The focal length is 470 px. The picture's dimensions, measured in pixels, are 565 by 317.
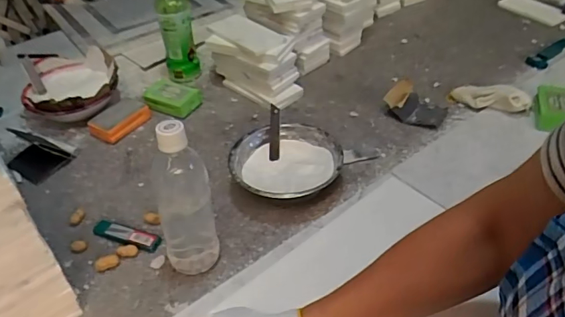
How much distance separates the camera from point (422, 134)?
80.7cm

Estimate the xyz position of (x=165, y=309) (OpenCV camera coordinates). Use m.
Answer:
(-0.141, 0.181, 0.561)

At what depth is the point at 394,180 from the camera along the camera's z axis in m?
0.703

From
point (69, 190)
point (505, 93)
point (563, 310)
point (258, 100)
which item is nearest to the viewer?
point (563, 310)

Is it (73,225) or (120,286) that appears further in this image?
(73,225)

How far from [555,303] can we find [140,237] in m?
0.517

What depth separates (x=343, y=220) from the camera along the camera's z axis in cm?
64.4

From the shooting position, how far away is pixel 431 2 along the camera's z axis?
1.289 m

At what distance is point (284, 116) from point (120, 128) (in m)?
0.295

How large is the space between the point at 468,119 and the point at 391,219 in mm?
304

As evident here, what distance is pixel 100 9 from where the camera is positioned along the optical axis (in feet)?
4.193

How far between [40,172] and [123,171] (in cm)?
13.4

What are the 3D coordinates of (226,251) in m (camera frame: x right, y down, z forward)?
(-0.075, 0.126, 0.630)

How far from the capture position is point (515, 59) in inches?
40.30

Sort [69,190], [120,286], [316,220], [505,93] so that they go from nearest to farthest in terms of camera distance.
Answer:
1. [120,286]
2. [316,220]
3. [69,190]
4. [505,93]

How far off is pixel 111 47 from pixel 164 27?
0.240m

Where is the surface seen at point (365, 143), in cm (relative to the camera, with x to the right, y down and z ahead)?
(14.1, -2.6, 79.9)

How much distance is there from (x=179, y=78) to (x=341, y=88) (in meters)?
0.331

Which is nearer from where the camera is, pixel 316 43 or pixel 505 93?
pixel 505 93

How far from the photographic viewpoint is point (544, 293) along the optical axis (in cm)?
26.8

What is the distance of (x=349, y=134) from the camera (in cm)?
82.1

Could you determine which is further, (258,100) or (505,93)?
(258,100)

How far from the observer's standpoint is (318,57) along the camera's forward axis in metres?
1.001
